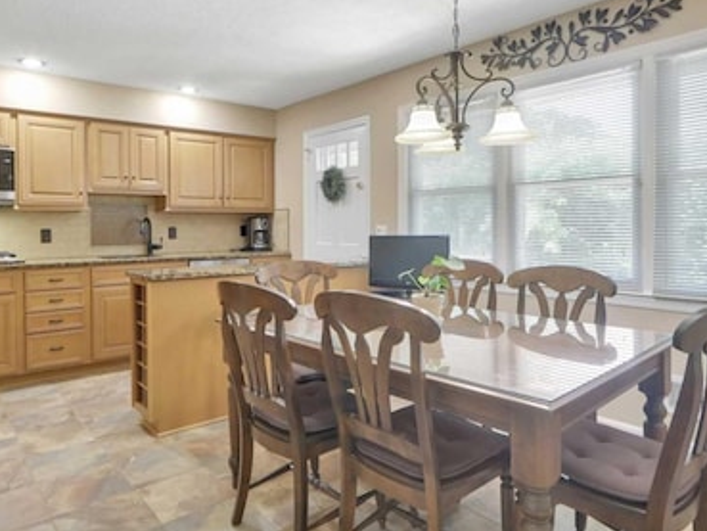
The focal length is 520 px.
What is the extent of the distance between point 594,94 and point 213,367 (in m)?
2.86

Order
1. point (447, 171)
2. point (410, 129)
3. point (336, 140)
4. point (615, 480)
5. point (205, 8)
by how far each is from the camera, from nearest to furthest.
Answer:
1. point (615, 480)
2. point (410, 129)
3. point (205, 8)
4. point (447, 171)
5. point (336, 140)

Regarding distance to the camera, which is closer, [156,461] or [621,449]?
[621,449]

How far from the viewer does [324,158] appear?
5.03m

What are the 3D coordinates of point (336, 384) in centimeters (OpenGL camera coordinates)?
(-6, -38, -170)

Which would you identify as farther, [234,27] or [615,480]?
[234,27]

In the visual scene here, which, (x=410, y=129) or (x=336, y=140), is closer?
(x=410, y=129)

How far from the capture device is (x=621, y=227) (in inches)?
122

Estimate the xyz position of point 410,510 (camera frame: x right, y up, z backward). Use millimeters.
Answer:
(228, -994, -2179)

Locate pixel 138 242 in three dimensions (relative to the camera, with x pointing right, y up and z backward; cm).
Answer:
(-214, 24, -504)

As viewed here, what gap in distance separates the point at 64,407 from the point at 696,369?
3.63 meters

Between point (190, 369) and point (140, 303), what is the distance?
502 mm

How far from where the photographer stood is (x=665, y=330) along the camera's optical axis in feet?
9.65

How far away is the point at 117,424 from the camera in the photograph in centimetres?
319

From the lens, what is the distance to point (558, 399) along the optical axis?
1.38 meters

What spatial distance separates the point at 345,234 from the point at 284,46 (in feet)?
5.91

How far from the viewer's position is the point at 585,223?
3243 mm

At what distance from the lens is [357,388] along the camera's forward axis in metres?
1.65

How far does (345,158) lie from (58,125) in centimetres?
251

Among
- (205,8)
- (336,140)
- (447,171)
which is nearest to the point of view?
(205,8)

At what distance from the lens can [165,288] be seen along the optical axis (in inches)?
116

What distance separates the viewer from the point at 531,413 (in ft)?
4.52

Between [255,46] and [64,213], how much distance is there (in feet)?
7.88
